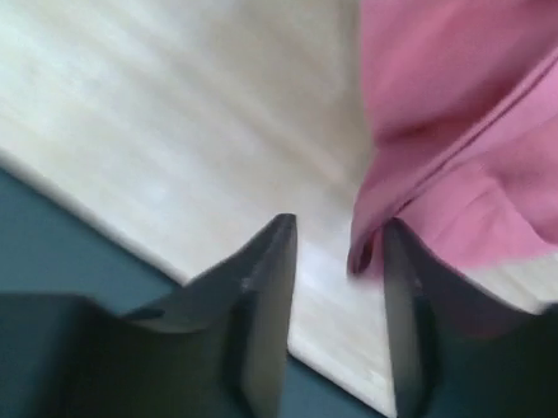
(1) How far does the arm still need to advance before the fingertips are even with the pink cloth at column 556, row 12? Use cm. A rough figure will do. Just the number.
Solution: 4
(2) Which direction, left or right, aligns the end effector with the pink cloth?
Solution: right
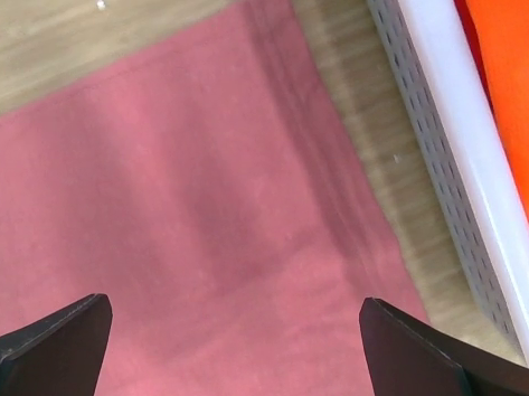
(3) How far does the arm still need to advance before the fingertips are even with the pink cloth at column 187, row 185? Use cm. A rough figure will do. Just the number.
Solution: 9
(4) Which direction, left or right, aligns the end effector with the pink cloth?
Solution: left
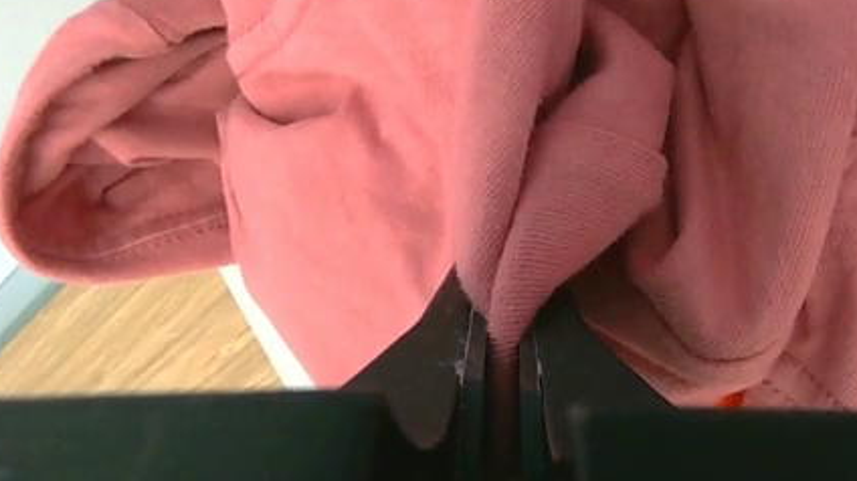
(5) Which direction, left or right, aligns the end effector with the pink cloth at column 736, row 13?
Solution: right
